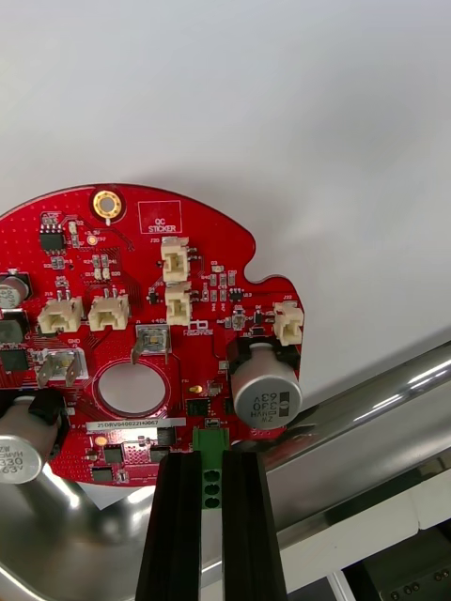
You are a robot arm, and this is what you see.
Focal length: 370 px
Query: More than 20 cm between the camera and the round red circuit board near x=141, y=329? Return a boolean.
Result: False
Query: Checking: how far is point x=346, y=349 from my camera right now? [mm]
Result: 143 mm
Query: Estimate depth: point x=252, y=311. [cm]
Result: 10.3 cm
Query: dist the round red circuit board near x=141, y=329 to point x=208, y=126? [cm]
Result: 6.0 cm
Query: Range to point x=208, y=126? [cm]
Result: 10.4 cm
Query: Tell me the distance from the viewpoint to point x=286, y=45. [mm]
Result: 100 mm
